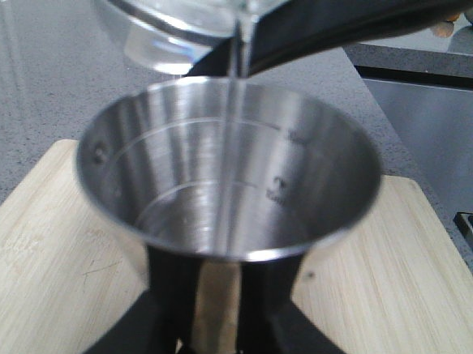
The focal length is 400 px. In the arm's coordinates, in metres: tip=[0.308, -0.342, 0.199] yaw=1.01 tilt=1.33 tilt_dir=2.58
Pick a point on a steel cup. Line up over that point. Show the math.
Steel cup: pixel (225, 174)
Spot straight below the gripper: (212, 291)
Error right in the picture ≈ 0.001 m
Error up in the picture ≈ -0.006 m (as if seen from straight overhead; perspective puts the point's pixel above the landing spot)
Picture right, in the arm's axes = (cos(yaw), sin(yaw)) = (cos(1.01), sin(1.01)) = (0.532, 0.847)
Picture up, in the arm's axes = (-sin(yaw), cos(yaw)) = (-0.847, 0.532)
Move = error right · picture right + error up · picture up = 0.001 · (0.532, 0.847) + (-0.006) · (-0.847, 0.532) = (0.006, -0.002) m
Goal = tip + move = (0.308, -0.342) + (0.006, -0.002) = (0.314, -0.344) m
Distance to move = √(0.006² + (-0.002)²) = 0.006 m
Lined up before the move (within 0.02 m)? 0.006 < 0.02, so yes
